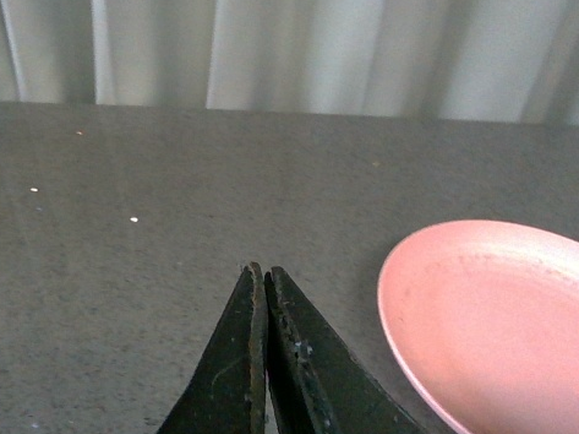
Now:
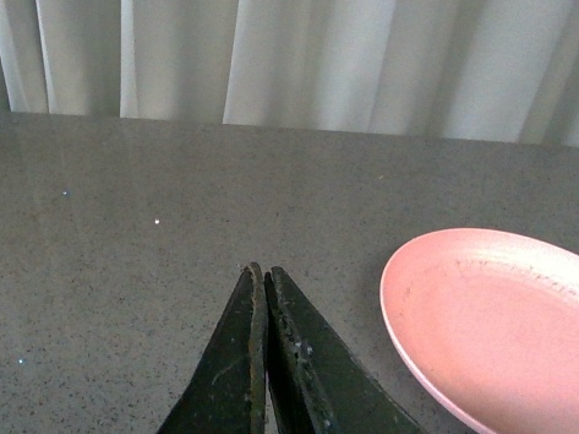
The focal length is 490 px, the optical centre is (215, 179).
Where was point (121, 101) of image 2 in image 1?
[97, 87]
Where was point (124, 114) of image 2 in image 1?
[100, 101]
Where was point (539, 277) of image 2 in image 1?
[548, 272]
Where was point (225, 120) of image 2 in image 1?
[209, 105]
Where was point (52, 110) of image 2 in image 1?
[22, 98]
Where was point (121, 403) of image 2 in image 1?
[91, 433]
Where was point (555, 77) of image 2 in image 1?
[558, 52]
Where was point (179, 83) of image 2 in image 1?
[158, 67]
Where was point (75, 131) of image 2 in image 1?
[47, 121]
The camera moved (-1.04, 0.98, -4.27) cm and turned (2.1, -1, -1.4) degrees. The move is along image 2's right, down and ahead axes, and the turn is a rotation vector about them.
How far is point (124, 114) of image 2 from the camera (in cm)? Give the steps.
Same point in image 1: (100, 101)
Lens distortion: small
Without the rotation = (100, 101) rotated by (-2.1, 1, 1.4) degrees = (111, 117)
Disparity in x = 111 - 124 = -13 px
Pixels from centre = 111 - 215 = -104 px
Depth = (focal length * move right - pixels from centre * move ahead) / disparity = (490 * (-1.04) - (-104) * (-4.27)) / (-13) = (-509.6 - 444.08) / (-13) = -953.68 / (-13) = 73.4 cm
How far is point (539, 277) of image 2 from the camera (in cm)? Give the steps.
Same point in image 1: (548, 272)
Lens distortion: small
Without the rotation = (548, 272) rotated by (-2.1, 1, 1.4) degrees = (561, 300)
Disparity in y = 300 - 277 = 23 px
Pixels from centre = 300 - 179 = 121 px
Depth = (focal length * move down - pixels from centre * move ahead) / disparity = (490 * 0.98 - 121 * (-4.27)) / 23 = (480.2 - (-516.67)) / 23 = 996.87 / 23 = 43.3 cm
